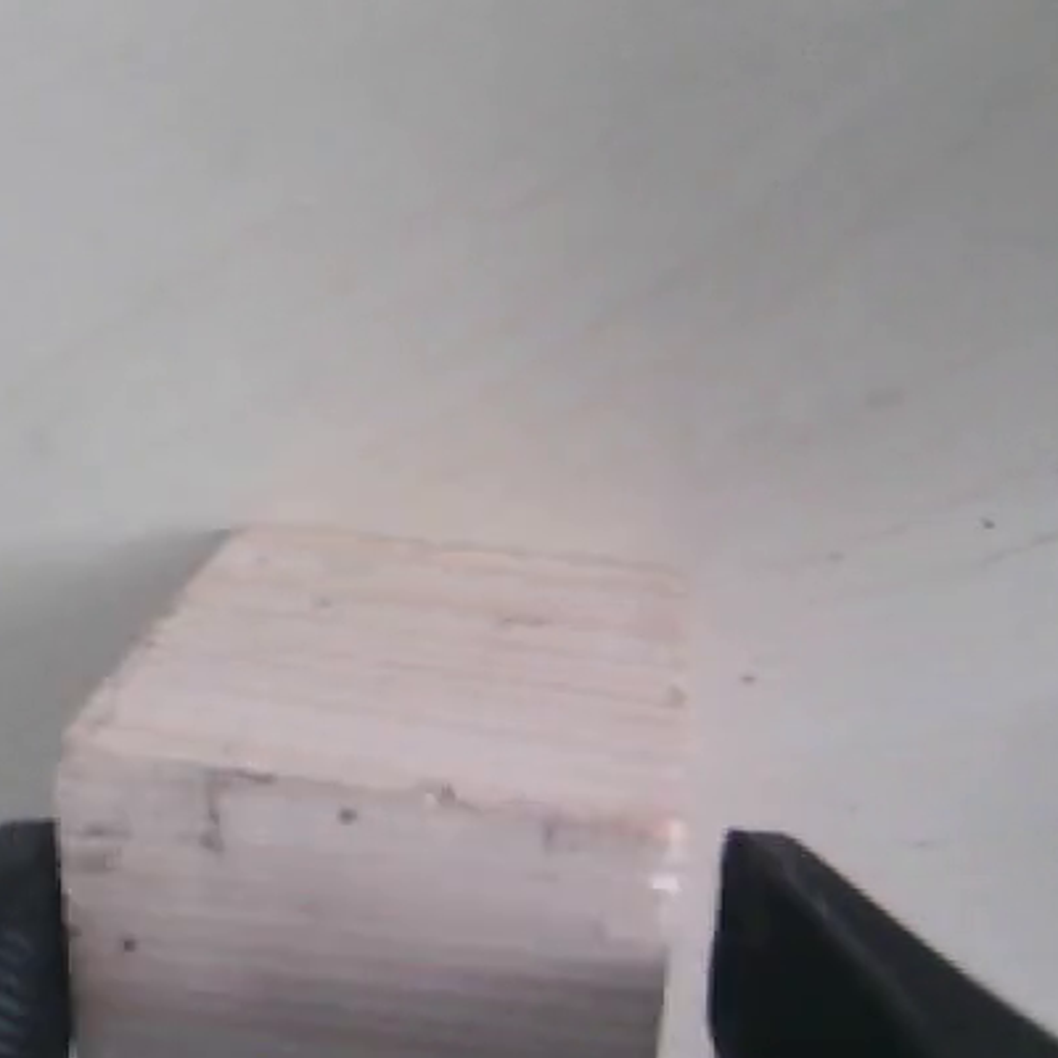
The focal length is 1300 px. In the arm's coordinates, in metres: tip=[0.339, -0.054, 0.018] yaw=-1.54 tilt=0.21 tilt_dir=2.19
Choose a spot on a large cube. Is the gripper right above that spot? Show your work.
Large cube: pixel (374, 792)
Going straight down, the gripper lands at: (412, 923)
Error right in the picture ~ 0.000 m
Error up in the picture ~ 0.025 m
Picture right, in the arm's axes = (cos(yaw), sin(yaw)) = (cos(-1.54), sin(-1.54)) = (0.031, -1.000)
Picture up, in the arm's axes = (-sin(yaw), cos(yaw)) = (1.000, 0.031)
Move = error right * picture right + error up * picture up = 0.000 * (0.031, -1.000) + 0.025 * (1.000, 0.031) = (0.025, 0.001) m
Target = tip + move = (0.339, -0.054) + (0.025, 0.001) = (0.364, -0.053) m
Distance to move = sqrt(0.025**2 + 0.001**2) = 0.025 m
Lined up (within 0.02 m)? 0.025 >= 0.02, so no
